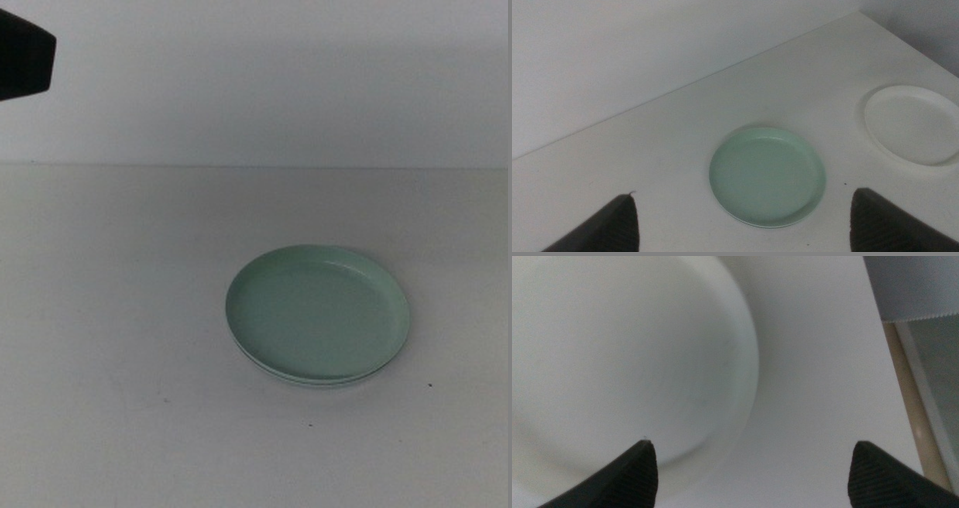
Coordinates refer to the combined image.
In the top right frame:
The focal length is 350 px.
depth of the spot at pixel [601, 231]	3.6 inches
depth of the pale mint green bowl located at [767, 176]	22.7 inches
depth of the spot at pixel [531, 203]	22.1 inches
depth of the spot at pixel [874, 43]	30.5 inches
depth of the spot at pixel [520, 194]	22.6 inches
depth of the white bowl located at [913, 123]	24.8 inches
